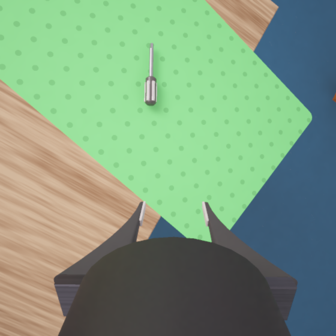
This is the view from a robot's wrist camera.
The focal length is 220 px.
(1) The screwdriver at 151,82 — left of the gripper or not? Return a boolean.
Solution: true
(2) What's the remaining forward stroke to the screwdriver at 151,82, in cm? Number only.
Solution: 28.1
